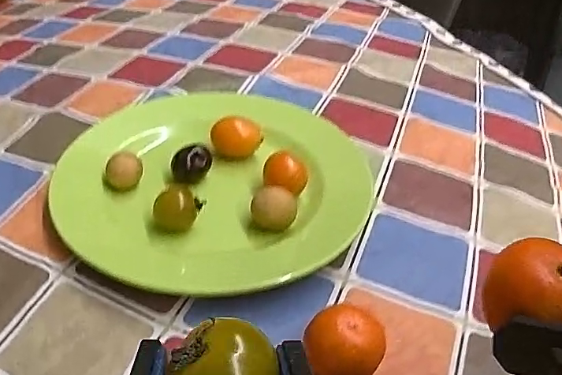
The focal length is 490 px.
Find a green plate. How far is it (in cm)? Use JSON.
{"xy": [223, 255], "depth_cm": 28.3}
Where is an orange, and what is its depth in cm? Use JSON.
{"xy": [538, 280], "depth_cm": 12.6}
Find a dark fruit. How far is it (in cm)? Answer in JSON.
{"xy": [192, 163], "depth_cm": 32.8}
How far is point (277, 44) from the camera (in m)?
0.552
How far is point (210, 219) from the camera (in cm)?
31.3
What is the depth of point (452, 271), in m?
0.282
